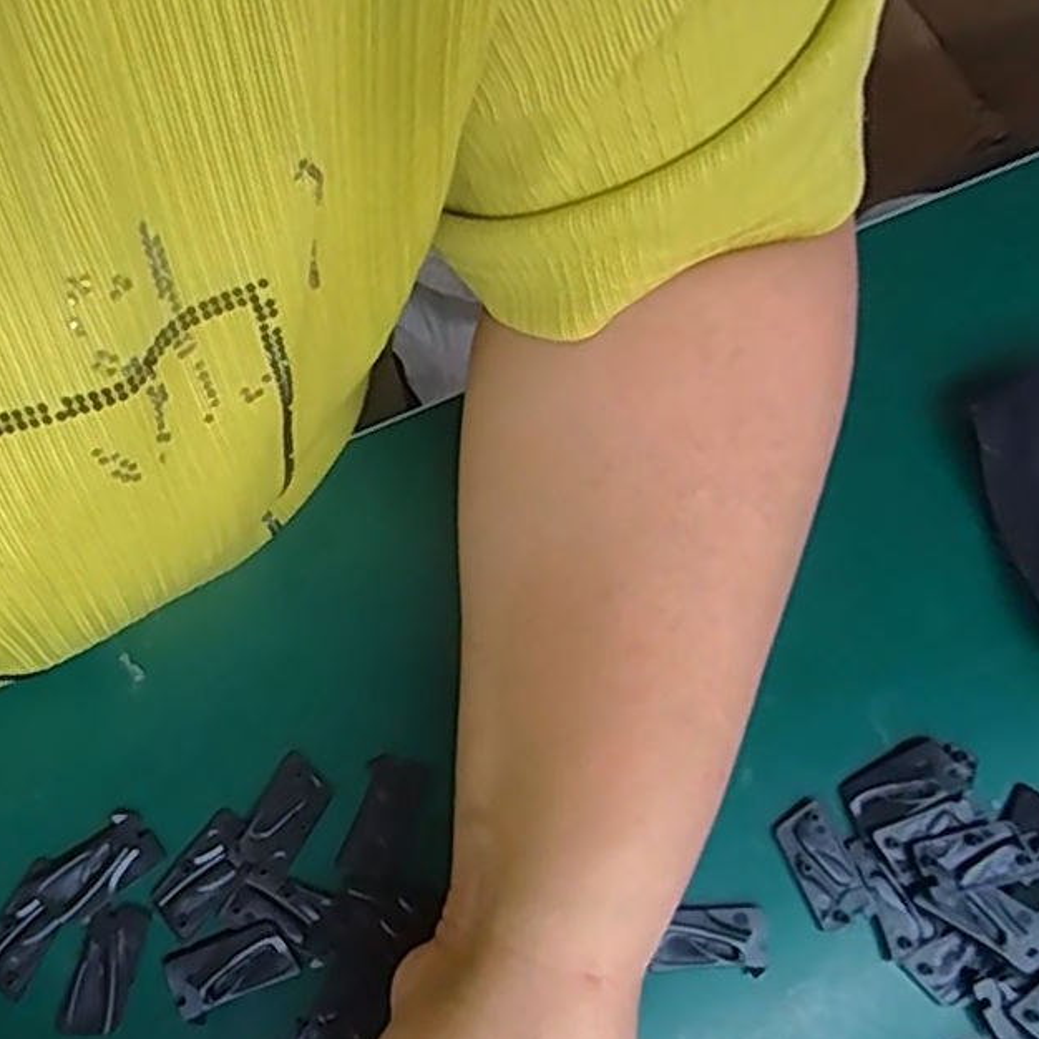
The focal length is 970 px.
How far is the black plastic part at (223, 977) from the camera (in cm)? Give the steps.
Edges: (172, 997), (291, 942)
True span ≈ 3.6 cm
Span in the image = √((291 − 172)² + (997 − 942)²) = 131 px
Distance = focal length × true span ÷ span in the image = 970 × 3.6 ÷ 131 = 26.7 cm
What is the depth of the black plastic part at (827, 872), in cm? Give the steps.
Edges: (793, 806), (851, 922)
True span ≈ 3.8 cm
Span in the image = √((851 − 793)² + (922 − 806)²) = 130 px
Distance = focal length × true span ÷ span in the image = 970 × 3.8 ÷ 130 = 28.4 cm
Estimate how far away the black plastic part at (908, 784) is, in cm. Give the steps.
Edges: (843, 803), (972, 755)
True span ≈ 4.1 cm
Span in the image = √((972 − 843)² + (803 − 755)²) = 138 px
Distance = focal length × true span ÷ span in the image = 970 × 4.1 ÷ 138 = 28.8 cm
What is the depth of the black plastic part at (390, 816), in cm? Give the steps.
Edges: (405, 758), (359, 893)
True span ≈ 4.1 cm
Span in the image = √((405 − 359)² + (893 − 758)²) = 143 px
Distance = focal length × true span ÷ span in the image = 970 × 4.1 ÷ 143 = 27.8 cm
